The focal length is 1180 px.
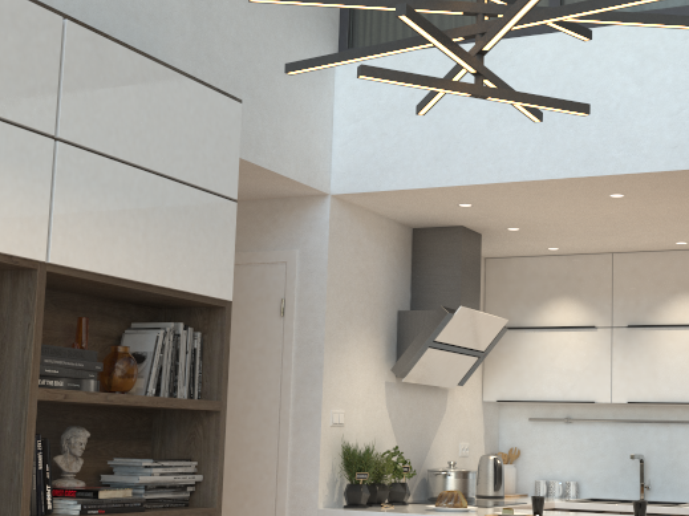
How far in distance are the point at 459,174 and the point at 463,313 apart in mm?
1062

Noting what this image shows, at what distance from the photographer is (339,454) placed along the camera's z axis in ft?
19.4

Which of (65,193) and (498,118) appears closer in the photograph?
(65,193)

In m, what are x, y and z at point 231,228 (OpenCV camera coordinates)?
(-0.43, -0.11, 4.54)

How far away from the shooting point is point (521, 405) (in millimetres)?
7788

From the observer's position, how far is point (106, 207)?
392 centimetres

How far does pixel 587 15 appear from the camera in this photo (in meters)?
2.60

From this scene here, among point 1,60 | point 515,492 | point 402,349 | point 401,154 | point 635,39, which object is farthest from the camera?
point 515,492

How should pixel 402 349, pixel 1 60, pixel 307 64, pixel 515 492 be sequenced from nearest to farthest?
pixel 307 64, pixel 1 60, pixel 402 349, pixel 515 492

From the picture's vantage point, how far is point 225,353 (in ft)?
14.8

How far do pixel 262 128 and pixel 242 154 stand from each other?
218 mm

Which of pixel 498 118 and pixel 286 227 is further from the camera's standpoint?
pixel 286 227

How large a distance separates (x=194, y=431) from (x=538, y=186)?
81.3 inches

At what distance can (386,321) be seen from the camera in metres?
6.43

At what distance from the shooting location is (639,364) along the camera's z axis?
7.13 m

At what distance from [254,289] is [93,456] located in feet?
6.23

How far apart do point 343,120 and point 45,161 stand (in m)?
2.49

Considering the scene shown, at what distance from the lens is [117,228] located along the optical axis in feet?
13.0

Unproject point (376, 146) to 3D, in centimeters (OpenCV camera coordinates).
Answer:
(16, -55, 585)

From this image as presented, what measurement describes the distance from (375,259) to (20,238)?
9.78 feet

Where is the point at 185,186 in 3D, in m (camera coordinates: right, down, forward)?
(-0.57, -0.26, 4.29)

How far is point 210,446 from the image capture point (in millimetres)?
4459

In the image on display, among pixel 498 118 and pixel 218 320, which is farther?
pixel 498 118
